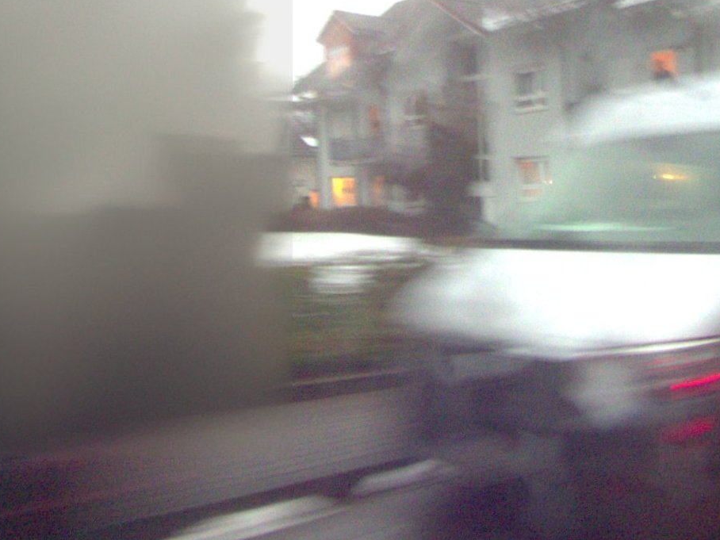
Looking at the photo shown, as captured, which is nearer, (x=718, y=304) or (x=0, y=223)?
(x=718, y=304)

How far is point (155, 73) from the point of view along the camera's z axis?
1052 cm

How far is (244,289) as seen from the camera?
22.5 feet

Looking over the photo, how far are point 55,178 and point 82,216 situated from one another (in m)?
0.56

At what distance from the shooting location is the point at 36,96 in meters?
9.67

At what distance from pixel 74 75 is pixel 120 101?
0.63 metres

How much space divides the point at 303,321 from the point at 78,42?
5.55 m

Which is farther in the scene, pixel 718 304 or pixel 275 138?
pixel 275 138

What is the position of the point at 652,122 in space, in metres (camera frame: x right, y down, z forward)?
(1.77, -0.86, 4.67)

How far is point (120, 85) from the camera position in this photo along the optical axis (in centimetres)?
1028

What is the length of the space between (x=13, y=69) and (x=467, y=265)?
7.39 meters

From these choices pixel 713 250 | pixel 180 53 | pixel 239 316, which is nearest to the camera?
pixel 713 250

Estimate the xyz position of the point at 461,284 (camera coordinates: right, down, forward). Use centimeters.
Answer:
(54, 7, 420)

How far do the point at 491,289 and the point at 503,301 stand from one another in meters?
0.19

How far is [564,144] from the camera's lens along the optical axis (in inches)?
206

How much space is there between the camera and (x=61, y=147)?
32.5 feet

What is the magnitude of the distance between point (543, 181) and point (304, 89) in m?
31.3

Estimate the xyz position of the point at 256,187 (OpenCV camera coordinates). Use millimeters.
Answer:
(-5190, -4030, 39904)

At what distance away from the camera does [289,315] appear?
6.74m

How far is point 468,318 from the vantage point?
3.89 meters

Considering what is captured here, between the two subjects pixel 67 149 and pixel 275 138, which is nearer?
pixel 67 149

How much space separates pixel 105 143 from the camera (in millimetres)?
10192

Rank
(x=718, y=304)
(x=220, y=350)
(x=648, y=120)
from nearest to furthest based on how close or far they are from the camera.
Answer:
(x=718, y=304) → (x=648, y=120) → (x=220, y=350)
